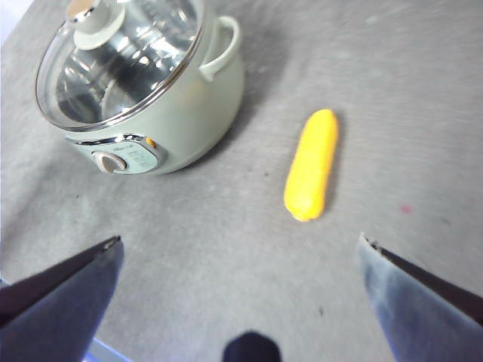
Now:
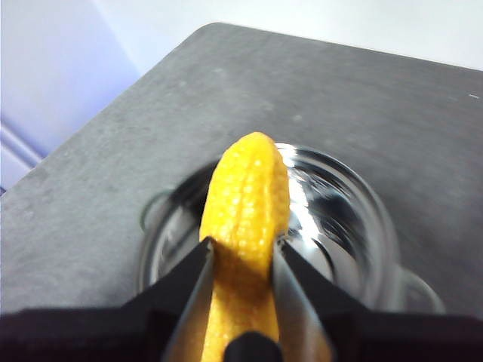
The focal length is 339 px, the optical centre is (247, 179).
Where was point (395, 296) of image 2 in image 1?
[217, 37]
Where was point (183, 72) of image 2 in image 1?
out of view
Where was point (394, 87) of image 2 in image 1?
out of view
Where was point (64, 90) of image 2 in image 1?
out of view
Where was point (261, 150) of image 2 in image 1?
out of view
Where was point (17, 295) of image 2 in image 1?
out of view
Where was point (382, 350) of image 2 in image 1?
on the gripper
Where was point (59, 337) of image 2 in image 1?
on the gripper
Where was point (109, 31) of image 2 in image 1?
out of view
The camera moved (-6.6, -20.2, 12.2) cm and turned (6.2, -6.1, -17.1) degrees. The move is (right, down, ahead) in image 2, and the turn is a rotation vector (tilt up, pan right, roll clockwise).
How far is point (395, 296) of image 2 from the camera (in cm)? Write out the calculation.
In image 1: (217, 37)
Lens distortion: small
With the camera's turn undone = (217, 37) rotated by (-6.2, 6.1, 17.1) degrees = (289, 80)
Parallax in y = 80 - 296 = -216 px
Pixels from centre = 80 - 179 = -99 px
Depth = (focal length * move down - pixels from centre * move ahead) / parallax = (339 * (-20.2) - (-99) * 12.2) / (-216) = (-6847.8 - (-1207.8)) / (-216) = -5640 / (-216) = 26.1 cm
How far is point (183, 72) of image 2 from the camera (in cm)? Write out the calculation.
In image 1: out of view, so can't triangulate
Estimated depth ~ 75.1 cm
